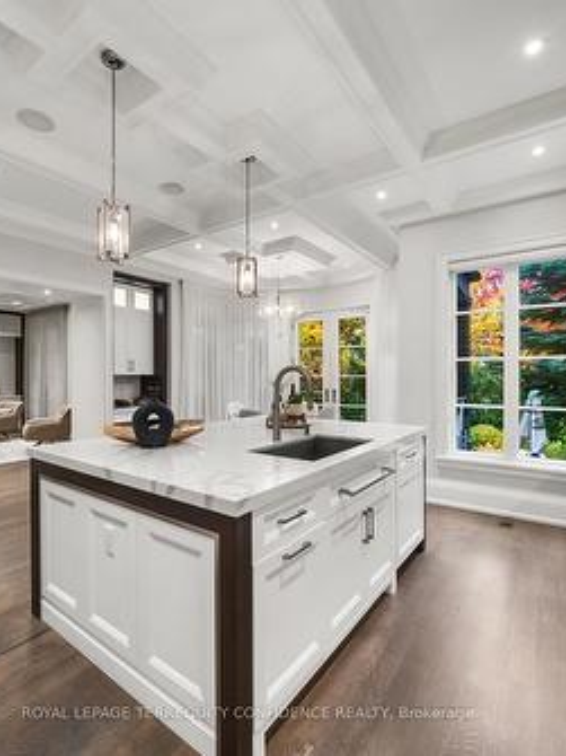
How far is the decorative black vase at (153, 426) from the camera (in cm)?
205.3
